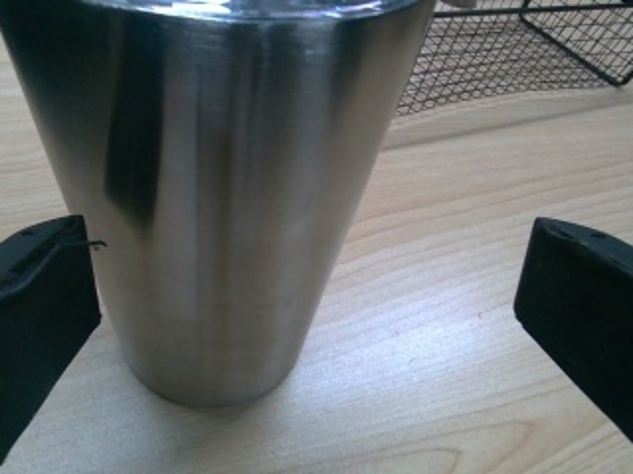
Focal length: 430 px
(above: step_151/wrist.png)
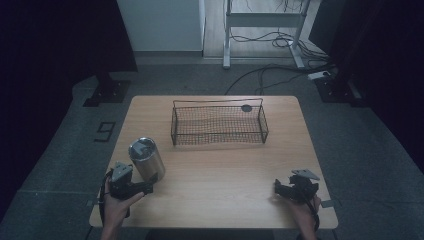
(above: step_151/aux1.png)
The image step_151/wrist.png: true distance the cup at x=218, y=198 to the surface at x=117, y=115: 2.6 cm
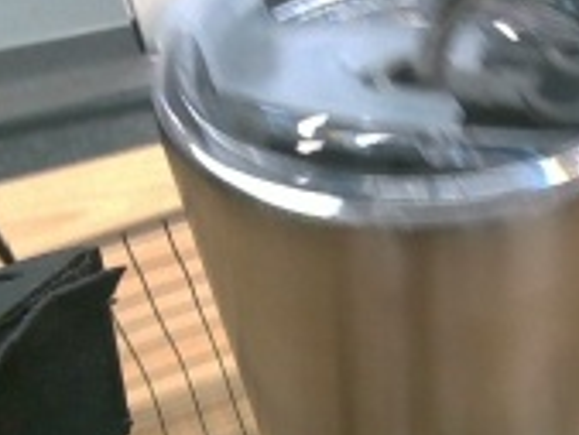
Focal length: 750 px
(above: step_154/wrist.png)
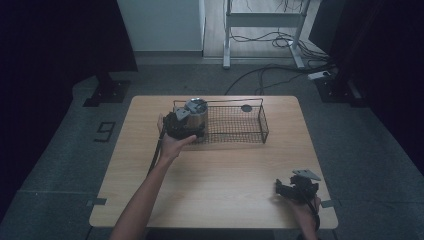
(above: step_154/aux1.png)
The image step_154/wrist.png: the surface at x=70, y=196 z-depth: 38.0 cm
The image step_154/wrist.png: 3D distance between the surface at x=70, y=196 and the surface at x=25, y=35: 148.2 cm
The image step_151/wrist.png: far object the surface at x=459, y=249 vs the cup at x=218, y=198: the surface at x=459, y=249
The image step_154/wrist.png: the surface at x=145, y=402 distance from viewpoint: 28.2 cm
